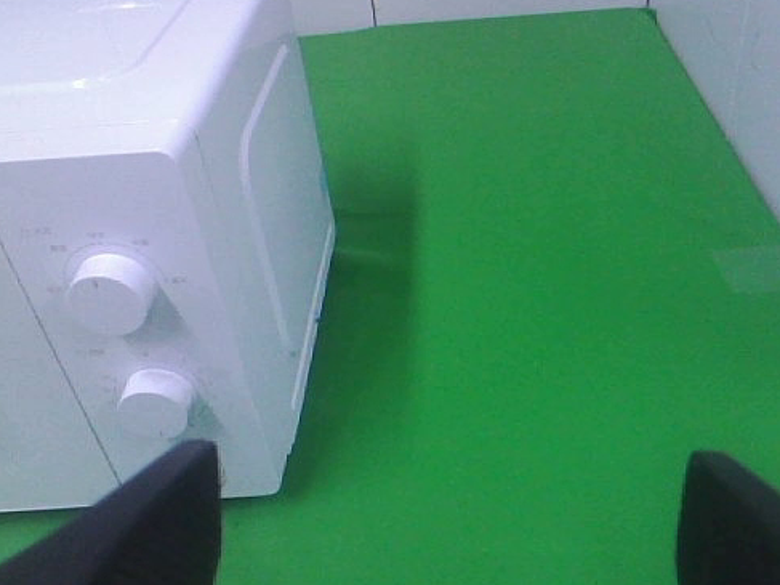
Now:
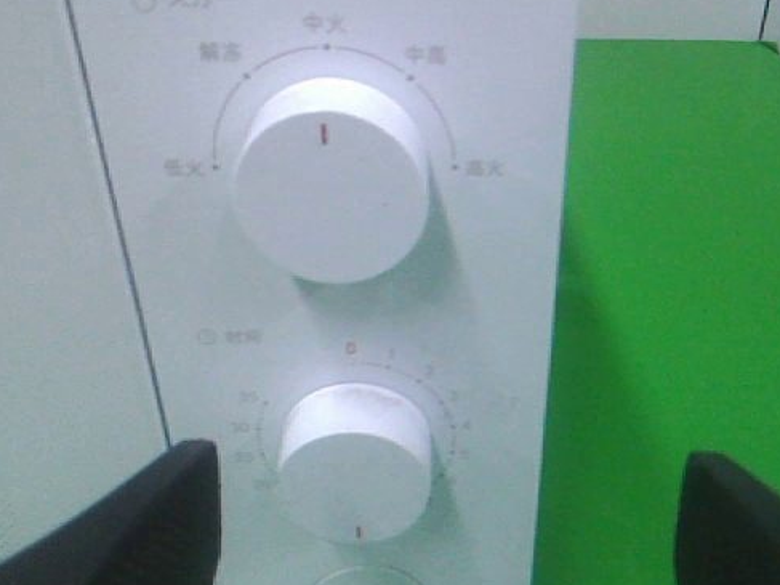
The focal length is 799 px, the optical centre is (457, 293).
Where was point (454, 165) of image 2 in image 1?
[166, 280]
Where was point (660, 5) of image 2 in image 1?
out of view
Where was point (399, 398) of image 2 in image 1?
[173, 374]
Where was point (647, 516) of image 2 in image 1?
[387, 417]
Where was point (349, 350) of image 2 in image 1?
[145, 355]
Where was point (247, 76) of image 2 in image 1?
[71, 256]
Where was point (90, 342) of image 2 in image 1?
[31, 355]
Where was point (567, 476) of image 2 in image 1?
[350, 395]
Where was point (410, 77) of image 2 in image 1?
[137, 250]
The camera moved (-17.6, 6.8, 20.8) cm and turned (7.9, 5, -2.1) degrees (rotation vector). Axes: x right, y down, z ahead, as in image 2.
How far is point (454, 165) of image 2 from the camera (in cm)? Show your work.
Same point in image 1: (166, 280)
Lens distortion: small
Without the rotation = (166, 280) rotated by (-7.9, -5, 2.1) degrees = (81, 380)
Shift in x = 81 - 454 = -373 px
Pixels from centre = 81 - 457 = -376 px
Depth = (focal length * move right - pixels from centre * move ahead) / shift = (799 * (-17.6) - (-376) * 20.8) / (-373) = (-14062.4 - (-7820.8)) / (-373) = -6241.6 / (-373) = 16.7 cm
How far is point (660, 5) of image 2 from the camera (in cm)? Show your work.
Same point in image 1: out of view, so can't triangulate
Estimated depth: about 85.8 cm
